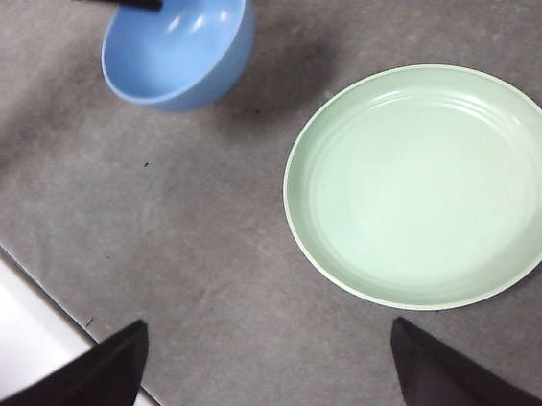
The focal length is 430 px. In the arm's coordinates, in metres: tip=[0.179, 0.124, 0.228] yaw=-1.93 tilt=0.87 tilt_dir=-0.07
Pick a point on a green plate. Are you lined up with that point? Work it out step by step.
Green plate: pixel (427, 179)
Where the gripper would land, going straight down: (362, 396)
Offset right in the picture ≈ 0.064 m
Offset up in the picture ≈ 0.156 m
Picture right, in the arm's axes = (cos(yaw), sin(yaw)) = (cos(-1.93), sin(-1.93)) = (-0.352, -0.936)
Picture up, in the arm's axes = (-sin(yaw), cos(yaw)) = (0.936, -0.352)
Move = offset right · picture right + offset up · picture up = 0.064 · (-0.352, -0.936) + 0.156 · (0.936, -0.352) = (0.123, -0.115) m
Goal = tip + move = (0.179, 0.124) + (0.123, -0.115) = (0.302, 0.009) m
Length of the move = √(0.123² + (-0.115)²) = 0.168 m
Lined up (within 0.02 m)? 0.168 ≥ 0.02, so no
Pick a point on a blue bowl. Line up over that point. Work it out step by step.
Blue bowl: pixel (173, 58)
Where the gripper would land, going straight down: (362, 396)
Offset right in the picture ≈ -0.145 m
Offset up in the picture ≈ 0.298 m
Picture right, in the arm's axes = (cos(yaw), sin(yaw)) = (cos(-1.93), sin(-1.93)) = (-0.352, -0.936)
Picture up, in the arm's axes = (-sin(yaw), cos(yaw)) = (0.936, -0.352)
Move = offset right · picture right + offset up · picture up = -0.145 · (-0.352, -0.936) + 0.298 · (0.936, -0.352) = (0.330, 0.031) m
Goal = tip + move = (0.179, 0.124) + (0.330, 0.031) = (0.509, 0.155) m
Length of the move = √(0.330² + 0.031²) = 0.331 m
Lined up before the move (within 0.02 m)? 0.331 ≥ 0.02, so no
